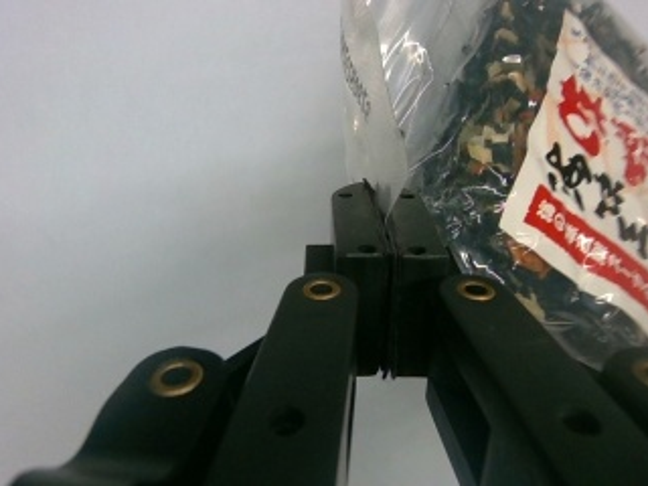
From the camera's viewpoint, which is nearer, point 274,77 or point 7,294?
point 7,294

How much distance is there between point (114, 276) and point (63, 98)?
7.6 cm

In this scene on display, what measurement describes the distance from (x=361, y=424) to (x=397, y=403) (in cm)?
1.4

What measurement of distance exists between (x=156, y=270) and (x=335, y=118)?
0.311 feet

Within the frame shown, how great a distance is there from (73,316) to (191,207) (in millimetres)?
51

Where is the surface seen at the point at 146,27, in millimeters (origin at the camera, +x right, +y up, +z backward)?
(-75, 91, -189)

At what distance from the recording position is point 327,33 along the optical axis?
205mm

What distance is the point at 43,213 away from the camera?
152mm

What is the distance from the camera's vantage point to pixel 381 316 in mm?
89

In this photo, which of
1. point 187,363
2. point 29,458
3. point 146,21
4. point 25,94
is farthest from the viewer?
point 146,21

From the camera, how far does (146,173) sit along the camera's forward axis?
0.162 m

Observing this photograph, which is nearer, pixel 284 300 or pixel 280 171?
pixel 284 300

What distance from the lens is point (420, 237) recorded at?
91 mm

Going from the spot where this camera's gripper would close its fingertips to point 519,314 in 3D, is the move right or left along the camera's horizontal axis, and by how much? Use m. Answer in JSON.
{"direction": "right", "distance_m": 0.022}

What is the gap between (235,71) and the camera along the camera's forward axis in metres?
0.186

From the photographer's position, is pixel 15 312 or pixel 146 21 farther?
pixel 146 21

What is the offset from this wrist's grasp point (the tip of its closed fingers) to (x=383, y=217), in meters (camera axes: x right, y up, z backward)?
(0.004, 0.002, 0.004)

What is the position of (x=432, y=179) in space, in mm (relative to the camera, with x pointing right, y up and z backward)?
(33, 19, -130)

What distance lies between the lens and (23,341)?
13.6 centimetres

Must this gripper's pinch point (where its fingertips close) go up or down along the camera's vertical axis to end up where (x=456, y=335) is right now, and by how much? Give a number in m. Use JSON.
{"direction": "down", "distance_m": 0.019}

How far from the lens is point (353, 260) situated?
8.6 centimetres

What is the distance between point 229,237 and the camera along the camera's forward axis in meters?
0.158

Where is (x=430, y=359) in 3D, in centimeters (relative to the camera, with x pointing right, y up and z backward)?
(2.2, -2.3, -8.8)

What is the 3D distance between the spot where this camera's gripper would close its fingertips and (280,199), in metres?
0.067

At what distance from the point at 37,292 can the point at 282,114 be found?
0.355 ft

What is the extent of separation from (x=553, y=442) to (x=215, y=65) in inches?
7.19

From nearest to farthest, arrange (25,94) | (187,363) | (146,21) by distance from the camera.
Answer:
(187,363), (25,94), (146,21)
